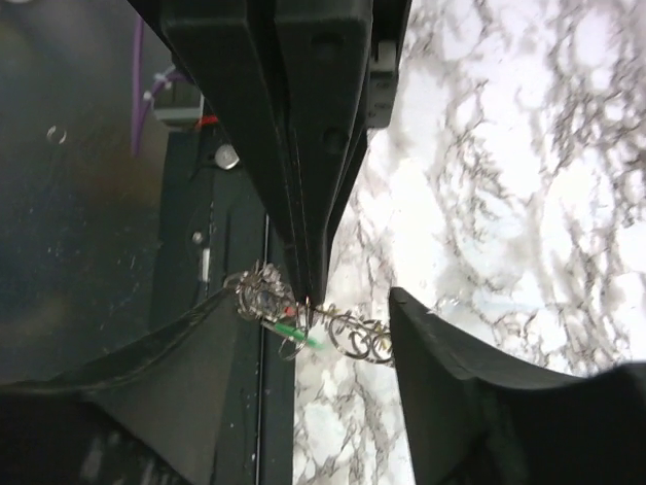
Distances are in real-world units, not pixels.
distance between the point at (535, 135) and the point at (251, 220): 34 cm.
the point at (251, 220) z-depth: 46 cm.
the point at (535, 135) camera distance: 45 cm.
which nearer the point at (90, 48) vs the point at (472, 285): The point at (472, 285).
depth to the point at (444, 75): 48 cm.
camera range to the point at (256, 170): 13 cm.
